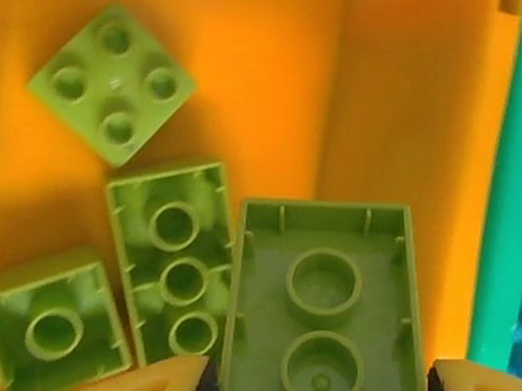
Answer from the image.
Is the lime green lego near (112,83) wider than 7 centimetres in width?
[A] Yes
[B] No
[B] No
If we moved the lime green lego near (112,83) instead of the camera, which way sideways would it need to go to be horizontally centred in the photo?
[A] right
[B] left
[A] right
